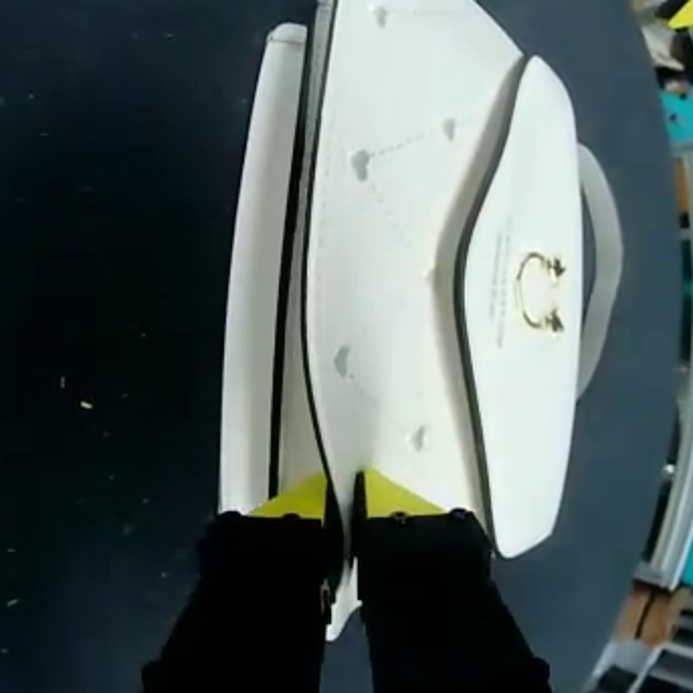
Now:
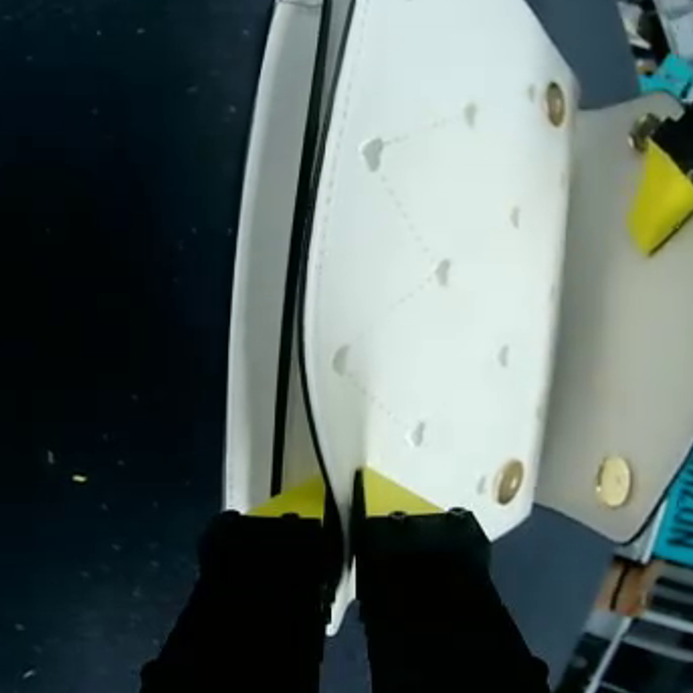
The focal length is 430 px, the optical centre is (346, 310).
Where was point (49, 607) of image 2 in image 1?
[43, 544]
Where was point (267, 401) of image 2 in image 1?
[267, 363]
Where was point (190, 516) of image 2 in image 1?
[187, 467]
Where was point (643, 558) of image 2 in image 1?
[671, 585]
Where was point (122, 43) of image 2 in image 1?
[152, 48]
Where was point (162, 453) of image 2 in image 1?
[166, 402]
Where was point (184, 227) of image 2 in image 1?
[200, 202]
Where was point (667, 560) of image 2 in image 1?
out of view
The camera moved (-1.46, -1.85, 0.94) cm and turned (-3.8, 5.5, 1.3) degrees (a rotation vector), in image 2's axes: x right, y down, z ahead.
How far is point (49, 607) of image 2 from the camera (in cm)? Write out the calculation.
In image 1: (43, 544)
Lens distortion: too large to triangulate
Depth ≈ 8.2 cm
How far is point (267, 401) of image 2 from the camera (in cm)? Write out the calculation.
In image 1: (267, 363)
Lens distortion: small
With the camera's turn undone = (267, 363) rotated by (3.8, -5.5, -1.3) degrees = (225, 337)
Disparity in y = 337 - 401 = -64 px
Pixels from centre = 337 - 310 = 27 px
Depth = (focal length * move down - pixels from centre * move ahead) / disparity = (430 * (-1.85) - 27 * 0.94) / (-64) = (-795.5 - 25.38) / (-64) = -820.88 / (-64) = 12.8 cm
